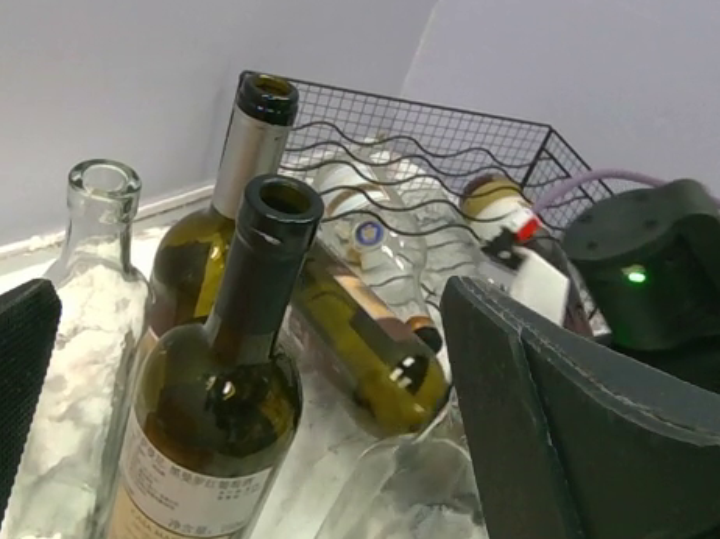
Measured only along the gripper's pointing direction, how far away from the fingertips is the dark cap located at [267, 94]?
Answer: 15.5 centimeters
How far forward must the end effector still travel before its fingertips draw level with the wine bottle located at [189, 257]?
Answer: 12.1 centimeters
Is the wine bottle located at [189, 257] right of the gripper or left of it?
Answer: left
